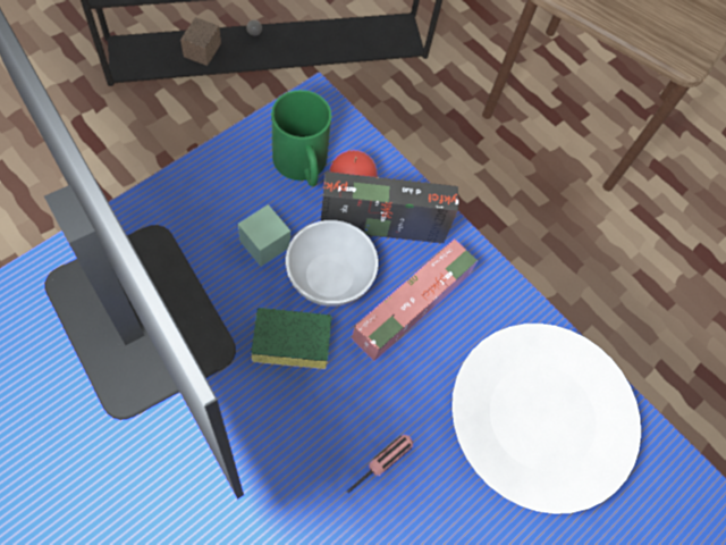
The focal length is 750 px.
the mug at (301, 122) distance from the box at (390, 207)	201 mm
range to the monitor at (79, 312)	915 mm
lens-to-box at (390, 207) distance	938 mm
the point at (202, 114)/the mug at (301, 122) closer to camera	the mug at (301, 122)
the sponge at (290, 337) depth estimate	903 mm
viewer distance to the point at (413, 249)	1009 mm
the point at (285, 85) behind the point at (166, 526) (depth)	1223 mm
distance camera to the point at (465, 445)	885 mm
